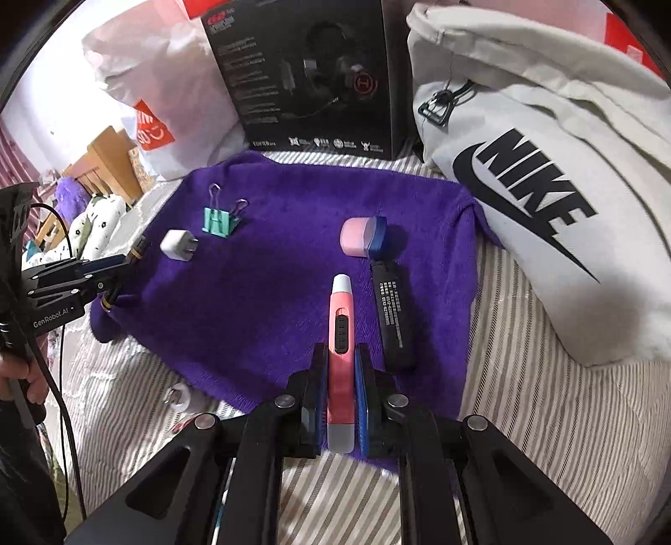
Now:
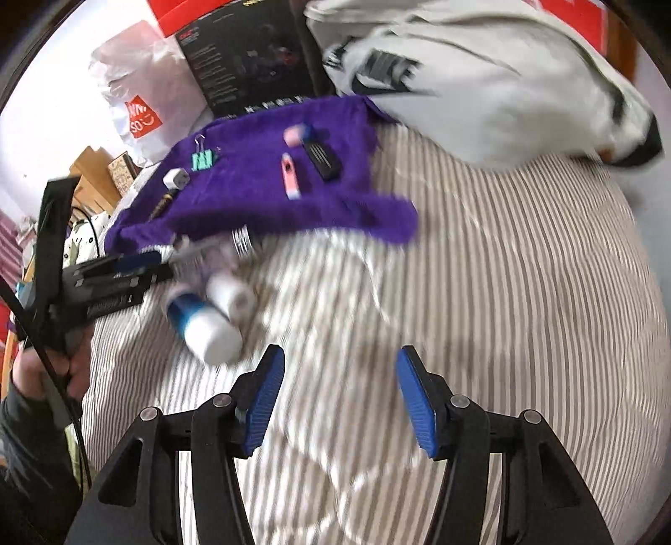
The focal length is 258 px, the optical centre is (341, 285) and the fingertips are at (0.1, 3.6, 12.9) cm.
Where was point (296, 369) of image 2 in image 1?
out of view
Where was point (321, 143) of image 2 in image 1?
[396, 268]
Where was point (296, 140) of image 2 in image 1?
[358, 249]
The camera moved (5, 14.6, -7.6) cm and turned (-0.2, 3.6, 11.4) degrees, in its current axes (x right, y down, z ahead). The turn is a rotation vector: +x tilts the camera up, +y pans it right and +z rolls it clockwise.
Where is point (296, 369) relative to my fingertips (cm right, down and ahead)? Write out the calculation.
Match in image 1: out of view, so can't triangulate
Depth ≈ 16.7 cm
Right of the camera ≈ -3.0 cm
Down from the camera ≈ 5.8 cm
Offset = (right, down, depth) − fingertips = (-3.0, 5.8, 16.7) − (0.1, 3.6, 12.9) = (-3.1, 2.2, 3.8) cm
Between the fingers? no
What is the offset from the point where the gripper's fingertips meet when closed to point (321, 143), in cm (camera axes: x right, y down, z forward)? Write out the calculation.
Match in image 1: (396, 268)
Lens distortion: too large to triangulate
Depth ≈ 26.1 cm
Right of the camera ≈ -2.2 cm
Down from the camera ≈ -16.1 cm
Offset = (right, down, depth) − fingertips = (-2.2, -16.1, 26.1) − (0.1, 3.6, 12.9) = (-2.3, -19.7, 13.2) cm
Between the fingers? no
